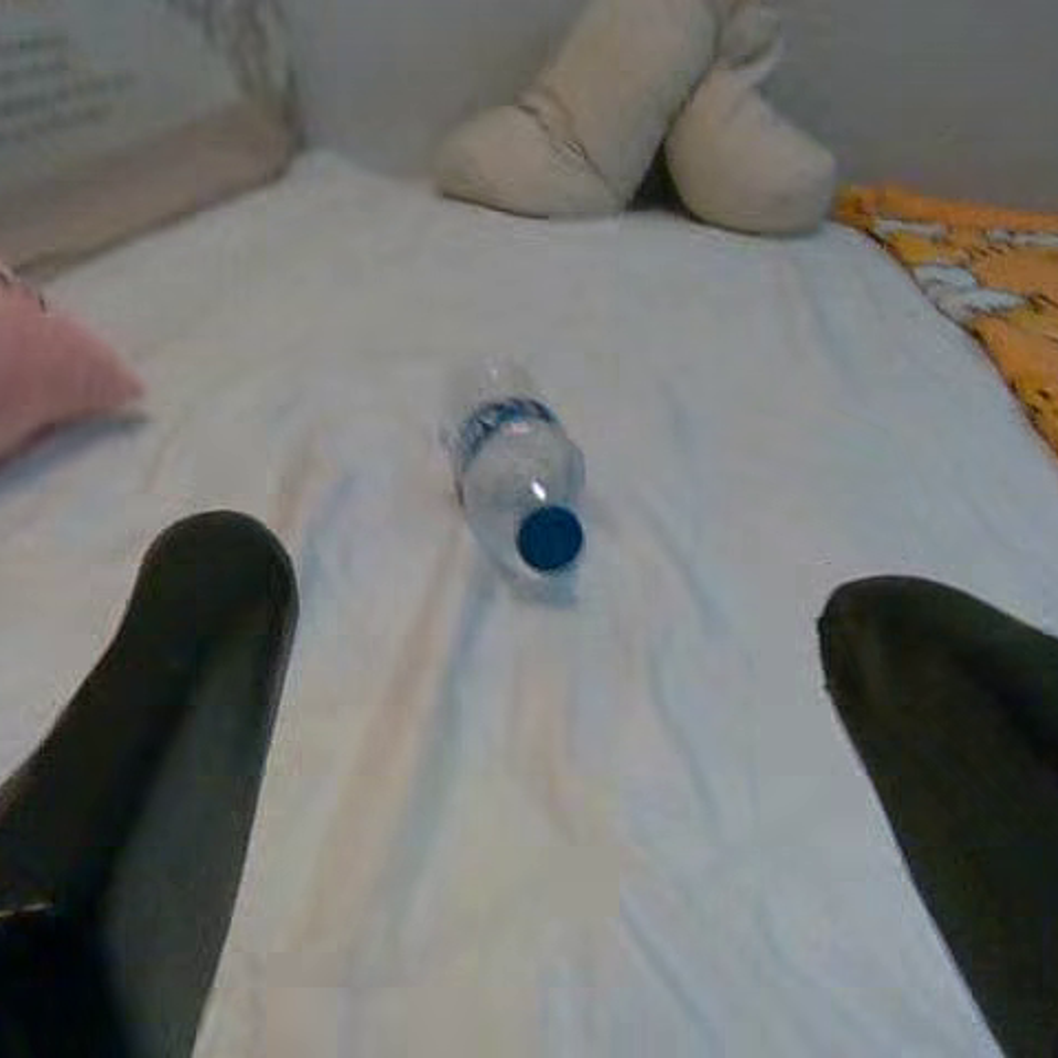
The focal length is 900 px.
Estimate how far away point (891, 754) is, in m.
0.093
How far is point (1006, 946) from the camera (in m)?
0.075
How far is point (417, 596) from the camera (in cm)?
40.5
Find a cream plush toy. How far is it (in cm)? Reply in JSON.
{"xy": [646, 71], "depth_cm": 100.8}
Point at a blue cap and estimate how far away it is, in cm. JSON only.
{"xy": [549, 538], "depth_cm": 39.1}
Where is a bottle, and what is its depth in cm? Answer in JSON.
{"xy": [519, 472], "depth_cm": 41.8}
